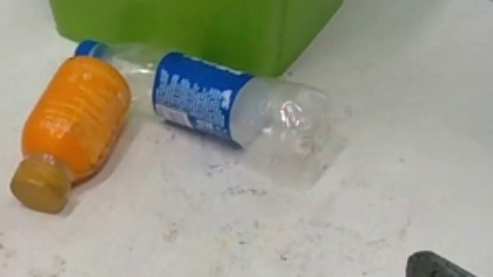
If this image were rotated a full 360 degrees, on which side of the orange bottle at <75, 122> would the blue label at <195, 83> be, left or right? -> Right.
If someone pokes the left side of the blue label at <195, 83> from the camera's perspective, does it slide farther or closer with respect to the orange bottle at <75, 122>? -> Farther.
